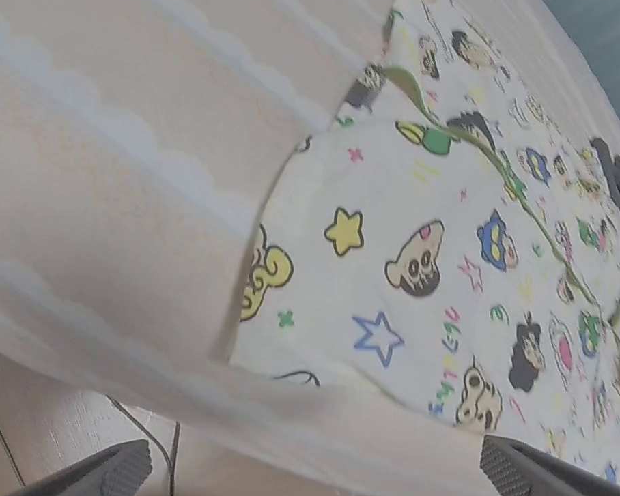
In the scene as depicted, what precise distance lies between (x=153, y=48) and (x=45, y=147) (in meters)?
0.069

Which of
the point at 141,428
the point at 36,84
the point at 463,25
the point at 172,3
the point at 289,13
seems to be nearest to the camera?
the point at 36,84

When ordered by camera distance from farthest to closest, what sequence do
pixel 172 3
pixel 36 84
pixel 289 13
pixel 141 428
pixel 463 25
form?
pixel 141 428 → pixel 463 25 → pixel 289 13 → pixel 172 3 → pixel 36 84

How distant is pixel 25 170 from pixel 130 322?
0.228ft

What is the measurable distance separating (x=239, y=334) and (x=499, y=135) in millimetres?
303

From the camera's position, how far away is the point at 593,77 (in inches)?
38.74

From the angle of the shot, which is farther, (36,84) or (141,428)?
(141,428)

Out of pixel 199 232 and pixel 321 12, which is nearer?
pixel 199 232

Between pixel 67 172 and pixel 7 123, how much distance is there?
0.108 feet

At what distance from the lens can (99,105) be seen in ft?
0.408

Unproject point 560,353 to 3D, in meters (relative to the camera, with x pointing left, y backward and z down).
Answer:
(-0.206, -0.246, 0.084)

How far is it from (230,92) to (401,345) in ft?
0.486

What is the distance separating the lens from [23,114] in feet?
0.357

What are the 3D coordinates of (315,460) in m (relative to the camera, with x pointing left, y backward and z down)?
(-0.003, -0.196, 0.131)

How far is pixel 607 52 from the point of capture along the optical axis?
1.195 meters

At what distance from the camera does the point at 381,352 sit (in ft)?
0.532

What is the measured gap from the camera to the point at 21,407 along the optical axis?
0.380m

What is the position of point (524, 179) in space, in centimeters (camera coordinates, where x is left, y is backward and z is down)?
(-20.7, -30.9, -6.8)

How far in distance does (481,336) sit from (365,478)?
0.417 ft

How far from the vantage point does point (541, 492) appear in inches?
2.30

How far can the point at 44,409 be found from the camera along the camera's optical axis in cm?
39.5

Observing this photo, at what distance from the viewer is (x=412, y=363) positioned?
0.169m

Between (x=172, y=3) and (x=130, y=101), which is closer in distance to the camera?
(x=130, y=101)
